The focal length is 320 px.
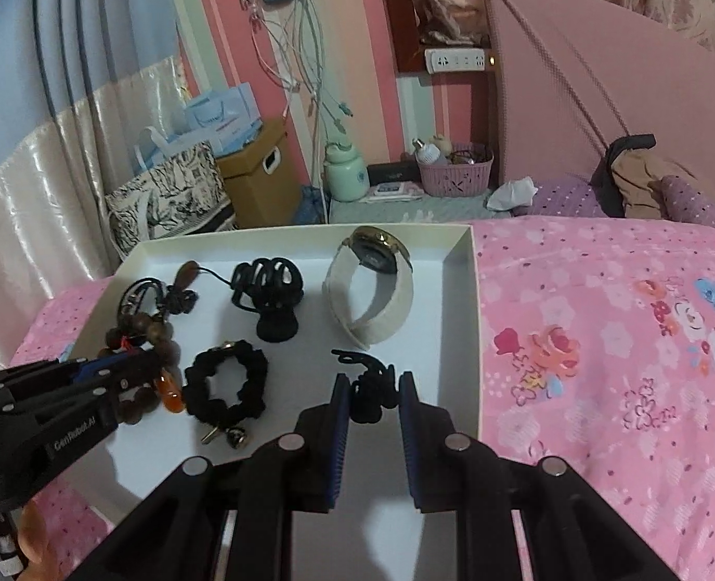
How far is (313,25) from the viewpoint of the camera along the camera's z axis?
0.57 meters

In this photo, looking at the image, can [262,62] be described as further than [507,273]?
Yes

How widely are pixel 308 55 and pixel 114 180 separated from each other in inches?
21.04

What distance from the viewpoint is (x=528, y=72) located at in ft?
1.67

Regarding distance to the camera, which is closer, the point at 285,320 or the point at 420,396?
the point at 420,396

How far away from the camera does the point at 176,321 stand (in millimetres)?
243

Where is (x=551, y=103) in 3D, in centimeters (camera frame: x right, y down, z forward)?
(43.9, -43.4, 54.3)

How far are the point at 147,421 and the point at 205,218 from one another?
1.427 feet

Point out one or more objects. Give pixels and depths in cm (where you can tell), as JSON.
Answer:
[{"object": "pink floral bedspread", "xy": [631, 373], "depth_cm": 13.5}, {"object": "pink headboard", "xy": [631, 91]}, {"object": "cardboard box", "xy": [261, 180], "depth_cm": 67.4}, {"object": "watch", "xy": [371, 289], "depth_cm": 22.4}, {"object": "scrunchie", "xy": [225, 381], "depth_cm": 19.8}]

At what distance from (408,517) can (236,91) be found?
0.90m

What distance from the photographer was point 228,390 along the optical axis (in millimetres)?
193

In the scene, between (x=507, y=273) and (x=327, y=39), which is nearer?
(x=507, y=273)

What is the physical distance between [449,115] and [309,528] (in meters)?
0.89

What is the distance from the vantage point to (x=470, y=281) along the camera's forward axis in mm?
181

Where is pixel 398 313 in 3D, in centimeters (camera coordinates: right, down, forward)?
(2.3, 1.3, 18.2)

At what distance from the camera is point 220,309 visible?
240 mm

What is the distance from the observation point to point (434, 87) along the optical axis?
68.4 centimetres

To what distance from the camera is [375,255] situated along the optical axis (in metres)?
0.21
